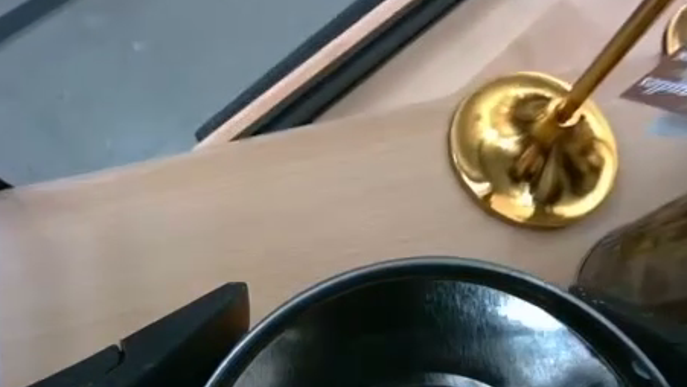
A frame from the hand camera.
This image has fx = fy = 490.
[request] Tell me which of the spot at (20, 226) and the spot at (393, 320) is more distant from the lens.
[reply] The spot at (20, 226)
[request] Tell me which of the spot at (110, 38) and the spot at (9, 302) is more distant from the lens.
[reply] The spot at (110, 38)
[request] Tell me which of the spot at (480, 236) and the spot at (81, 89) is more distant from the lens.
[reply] The spot at (81, 89)
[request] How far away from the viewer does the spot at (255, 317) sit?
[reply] Roughly 17.0 centimetres
